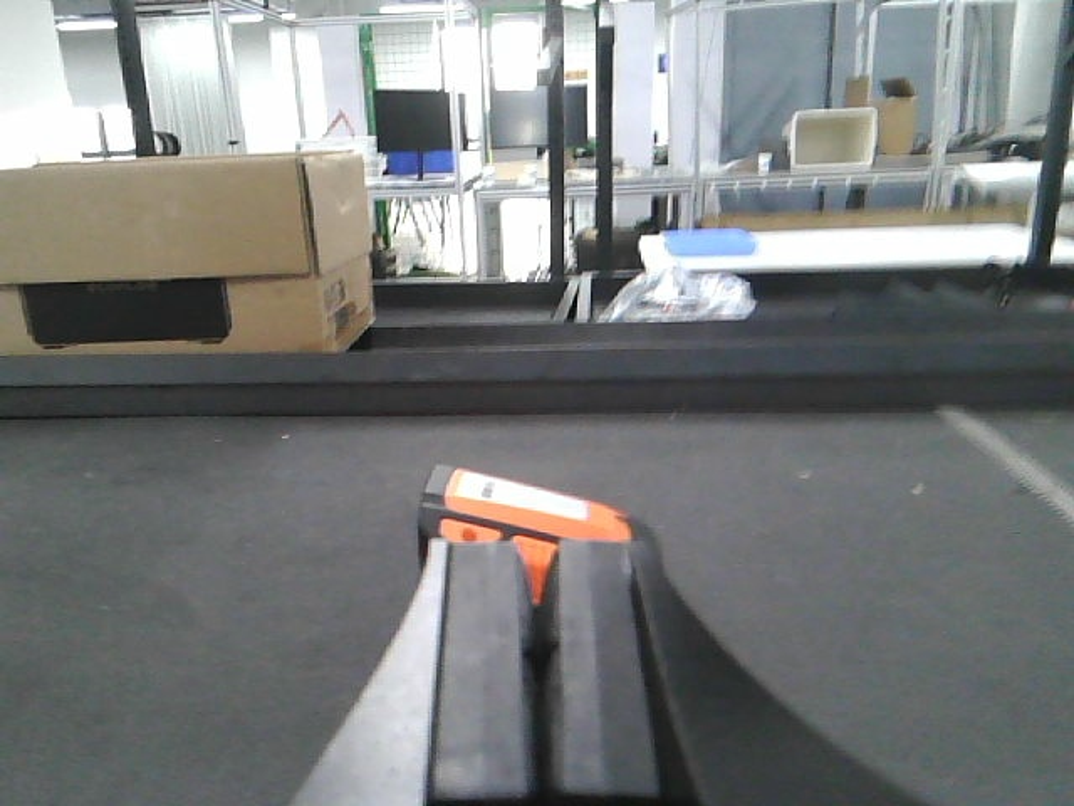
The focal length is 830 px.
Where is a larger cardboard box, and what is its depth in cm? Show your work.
Position in the image: (207, 252)
Endpoints: (183, 159), (186, 351)
Size in the image = √((186 − 183)² + (351 − 159)²) = 192 px
True size ≈ 23.0 cm
Distance from the camera = focal length × true size / size in the image = 830 × 23.0 / 192 = 99.4 cm
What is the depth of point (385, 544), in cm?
68.7
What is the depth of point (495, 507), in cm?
33.5
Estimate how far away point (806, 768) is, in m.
0.072
